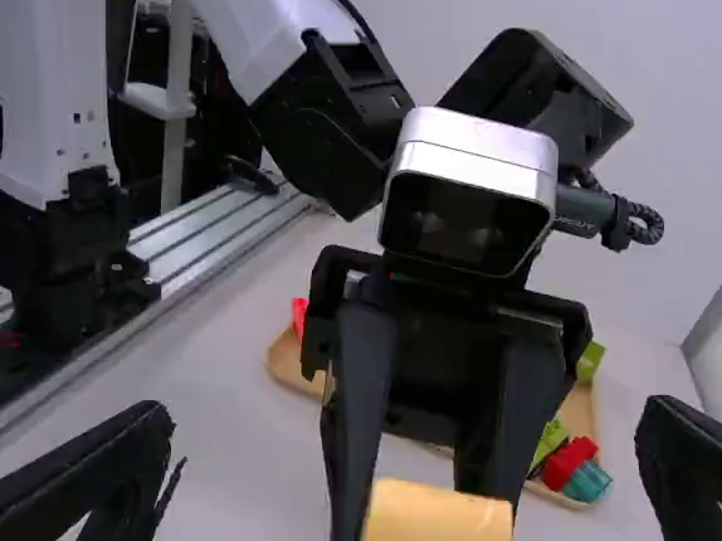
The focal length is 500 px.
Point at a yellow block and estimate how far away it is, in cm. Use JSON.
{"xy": [406, 510], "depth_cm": 10.8}
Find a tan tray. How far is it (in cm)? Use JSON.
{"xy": [576, 412], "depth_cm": 60.7}
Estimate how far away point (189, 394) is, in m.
0.483
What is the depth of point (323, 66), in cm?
22.7
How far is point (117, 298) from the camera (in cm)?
48.9
